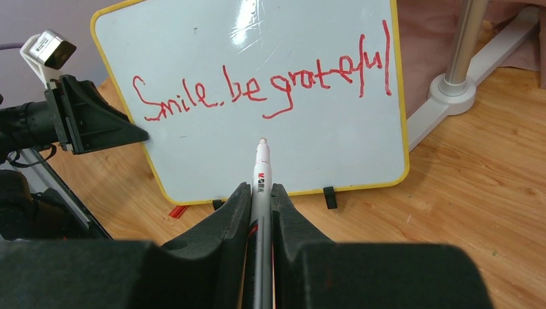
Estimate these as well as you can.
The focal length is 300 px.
Query: From the camera, how far is the spot at pixel 517,177, in inches? Just the number.
Result: 13.8
Query: What's the range from the camera to the spot at pixel 224,297, in inches? Just the number.
Result: 2.7
Query: Is the distance from the camera to the spot at pixel 502,160 smaller than the distance from the camera to the spot at pixel 91,226? True or false?
Result: True
Query: How far away from the viewer does the spot at pixel 142,83 sit, in inches? Just the number.
Result: 15.0
Query: What's the distance from my viewpoint to the spot at pixel 405,21, in inches? Just the number.
Result: 17.0
